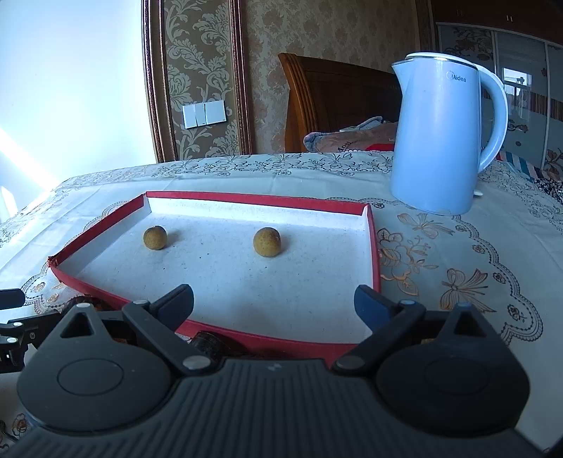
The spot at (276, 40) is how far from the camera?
102.9 centimeters.
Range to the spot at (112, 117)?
73.9 centimeters.
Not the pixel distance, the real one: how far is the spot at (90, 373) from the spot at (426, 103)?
40.4 centimeters.
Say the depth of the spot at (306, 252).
26.5 centimeters.
